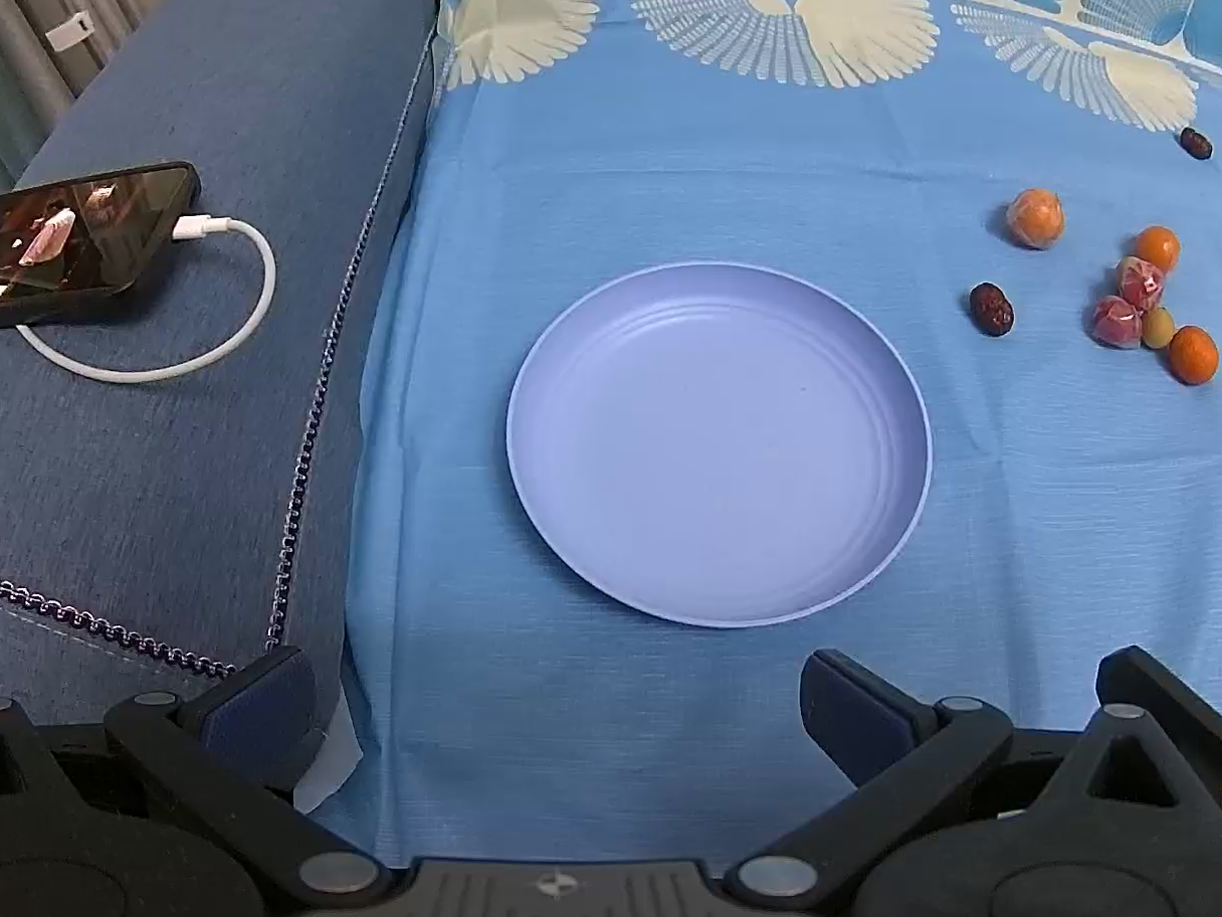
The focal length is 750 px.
<question>Is the phone to the right of the lavender plate at x=722, y=439 or to the left of it, in the image?</question>
<answer>Left</answer>
<question>To reach the lavender plate at x=722, y=439, which is stationary, would the phone move closer to the camera or farther from the camera?</question>
<answer>Farther</answer>
<question>Toward the lavender plate at x=722, y=439 in the image: is the phone moved up or down?</question>
<answer>Down</answer>
<question>For grasp planning: is the width of the lavender plate at x=722, y=439 more than 0.38 metres? Answer yes or no.</question>
<answer>No</answer>
